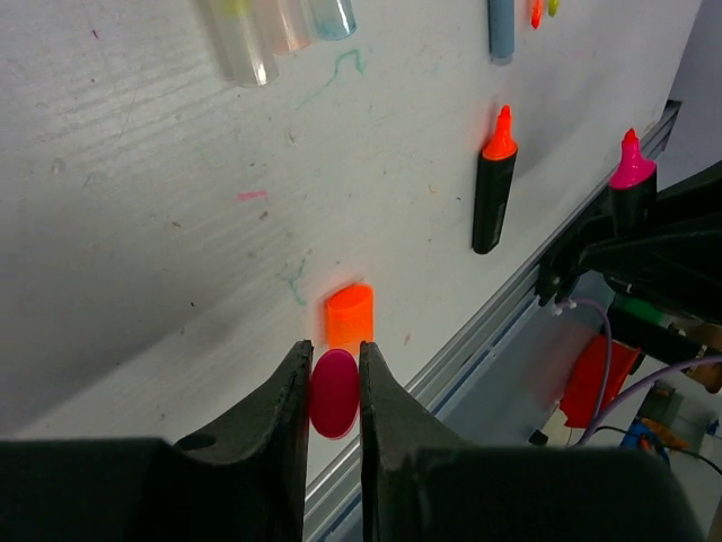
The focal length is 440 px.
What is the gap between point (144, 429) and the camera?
160 millimetres

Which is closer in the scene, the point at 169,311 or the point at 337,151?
the point at 169,311

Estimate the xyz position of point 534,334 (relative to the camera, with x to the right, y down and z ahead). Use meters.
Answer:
(0.199, 0.072, 0.524)

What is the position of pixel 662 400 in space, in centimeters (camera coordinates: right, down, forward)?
(193.0, 82.3, 284.8)

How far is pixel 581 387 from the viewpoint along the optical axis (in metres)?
0.882

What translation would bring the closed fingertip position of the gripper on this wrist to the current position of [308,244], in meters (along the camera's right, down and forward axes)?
(-0.017, -0.037, 0.036)

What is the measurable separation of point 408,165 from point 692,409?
11.240 feet

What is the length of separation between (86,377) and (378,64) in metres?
0.151

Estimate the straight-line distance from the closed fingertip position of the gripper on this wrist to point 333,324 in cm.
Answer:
6.2

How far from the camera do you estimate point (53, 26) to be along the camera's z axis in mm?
97

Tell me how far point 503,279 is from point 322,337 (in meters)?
0.219

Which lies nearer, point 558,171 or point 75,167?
point 75,167

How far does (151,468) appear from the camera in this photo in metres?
0.032

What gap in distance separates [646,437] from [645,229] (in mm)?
2958

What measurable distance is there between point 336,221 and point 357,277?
3.8 centimetres

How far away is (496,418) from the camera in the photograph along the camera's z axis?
1.844 feet

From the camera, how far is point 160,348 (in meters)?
0.151

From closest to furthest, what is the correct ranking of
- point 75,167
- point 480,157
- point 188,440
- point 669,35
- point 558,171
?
point 188,440, point 75,167, point 480,157, point 558,171, point 669,35

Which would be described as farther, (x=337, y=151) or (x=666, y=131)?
(x=666, y=131)

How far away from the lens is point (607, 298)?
33.02 inches

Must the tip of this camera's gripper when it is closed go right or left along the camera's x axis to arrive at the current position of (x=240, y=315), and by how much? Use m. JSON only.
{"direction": "left", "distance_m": 0.042}

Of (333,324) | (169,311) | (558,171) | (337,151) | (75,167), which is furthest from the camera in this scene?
(558,171)

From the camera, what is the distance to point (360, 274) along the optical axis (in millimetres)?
221

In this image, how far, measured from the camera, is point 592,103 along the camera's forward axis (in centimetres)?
37.0

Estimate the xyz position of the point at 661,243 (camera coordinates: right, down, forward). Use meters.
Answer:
(0.159, -0.017, 0.235)

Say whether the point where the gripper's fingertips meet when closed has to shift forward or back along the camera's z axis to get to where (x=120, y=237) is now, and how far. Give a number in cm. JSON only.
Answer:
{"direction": "back", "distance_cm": 2.2}

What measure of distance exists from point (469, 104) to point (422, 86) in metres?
0.045
